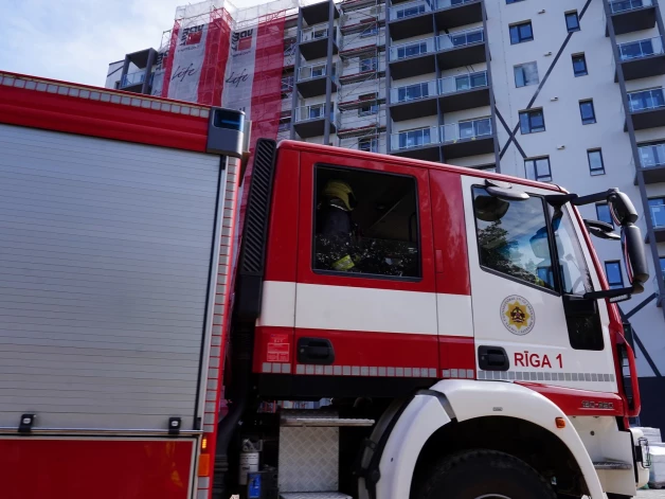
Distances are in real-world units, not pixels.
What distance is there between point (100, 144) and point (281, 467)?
2173 millimetres

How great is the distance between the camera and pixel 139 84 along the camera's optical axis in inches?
1465

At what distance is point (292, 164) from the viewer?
11.2ft

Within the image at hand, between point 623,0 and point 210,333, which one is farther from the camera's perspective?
point 623,0

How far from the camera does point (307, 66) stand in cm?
3337

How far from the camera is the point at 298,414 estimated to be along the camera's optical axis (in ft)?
10.3

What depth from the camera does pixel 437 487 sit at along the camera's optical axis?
2.89 m

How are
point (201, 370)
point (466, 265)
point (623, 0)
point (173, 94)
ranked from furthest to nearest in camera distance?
point (173, 94) → point (623, 0) → point (466, 265) → point (201, 370)

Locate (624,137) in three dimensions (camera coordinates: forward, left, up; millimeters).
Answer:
(23422, -13560, 5219)

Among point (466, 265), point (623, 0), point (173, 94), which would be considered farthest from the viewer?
point (173, 94)

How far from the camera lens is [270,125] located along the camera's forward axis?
30.1 metres

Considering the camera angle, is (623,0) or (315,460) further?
(623,0)

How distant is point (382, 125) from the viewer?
29.7 meters

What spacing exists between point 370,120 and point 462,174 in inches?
1088

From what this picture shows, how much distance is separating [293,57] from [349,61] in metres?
3.80

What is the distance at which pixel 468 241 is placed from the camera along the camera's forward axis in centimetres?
352

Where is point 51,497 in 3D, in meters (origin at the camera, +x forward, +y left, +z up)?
(2.38, 1.33, -1.17)

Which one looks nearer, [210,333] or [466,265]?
[210,333]

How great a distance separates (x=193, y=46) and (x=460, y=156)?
62.4ft

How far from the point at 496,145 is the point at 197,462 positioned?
2433 centimetres

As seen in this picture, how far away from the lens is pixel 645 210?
834 inches

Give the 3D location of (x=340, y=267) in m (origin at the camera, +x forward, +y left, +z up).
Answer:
(3.26, -0.05, -0.12)

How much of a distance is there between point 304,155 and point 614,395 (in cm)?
271
